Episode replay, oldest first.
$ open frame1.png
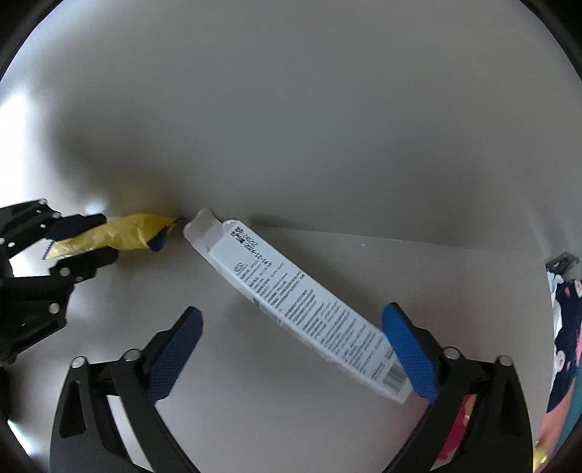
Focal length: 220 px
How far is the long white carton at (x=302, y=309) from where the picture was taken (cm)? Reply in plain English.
Approximately 10.6 centimetres.
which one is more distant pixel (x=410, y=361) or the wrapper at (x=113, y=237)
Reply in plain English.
Looks like the wrapper at (x=113, y=237).
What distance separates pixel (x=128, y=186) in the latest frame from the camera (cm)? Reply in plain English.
It's roughly 12.7 centimetres from the lens.
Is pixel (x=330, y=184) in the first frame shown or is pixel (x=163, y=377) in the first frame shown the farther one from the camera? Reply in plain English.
Looks like pixel (x=330, y=184) in the first frame shown.
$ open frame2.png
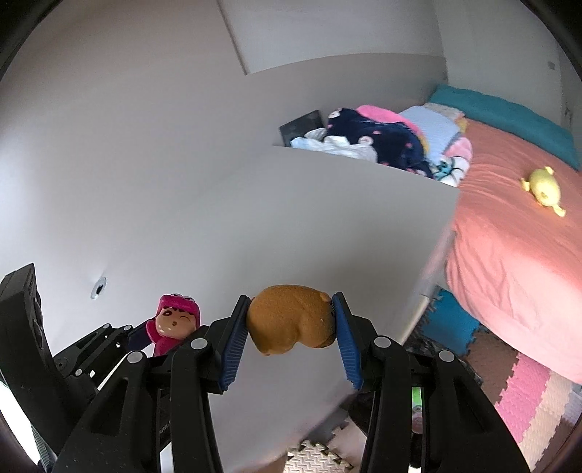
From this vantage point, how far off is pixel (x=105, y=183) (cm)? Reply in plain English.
34.2 centimetres, roughly.
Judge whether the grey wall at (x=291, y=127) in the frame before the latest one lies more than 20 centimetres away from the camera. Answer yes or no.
no
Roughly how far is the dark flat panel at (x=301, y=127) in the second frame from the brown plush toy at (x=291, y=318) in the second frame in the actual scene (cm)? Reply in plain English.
Looks like 65.1 centimetres.
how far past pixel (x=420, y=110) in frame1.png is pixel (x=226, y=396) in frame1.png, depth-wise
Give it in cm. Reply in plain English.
It's 3.7 centimetres deeper.
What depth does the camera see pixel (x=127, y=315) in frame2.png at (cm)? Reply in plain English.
Maybe 28.9 centimetres.
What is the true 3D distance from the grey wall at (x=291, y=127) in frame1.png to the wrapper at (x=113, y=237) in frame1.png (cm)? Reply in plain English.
approx 13.6 centimetres
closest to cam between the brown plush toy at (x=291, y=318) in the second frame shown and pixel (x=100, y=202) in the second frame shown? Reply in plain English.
The brown plush toy at (x=291, y=318) in the second frame shown, I think.
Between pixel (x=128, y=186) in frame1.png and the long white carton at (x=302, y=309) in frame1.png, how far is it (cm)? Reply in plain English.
Just about 14.6 centimetres.
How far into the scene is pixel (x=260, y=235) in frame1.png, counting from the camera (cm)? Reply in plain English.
Pixel (x=260, y=235) in frame1.png sits about 15.2 centimetres away.
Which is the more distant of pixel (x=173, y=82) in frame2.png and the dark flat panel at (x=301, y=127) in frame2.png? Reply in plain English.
Farther: the dark flat panel at (x=301, y=127) in frame2.png
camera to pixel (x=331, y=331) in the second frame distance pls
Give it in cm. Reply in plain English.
Somewhere near 10.3 centimetres.
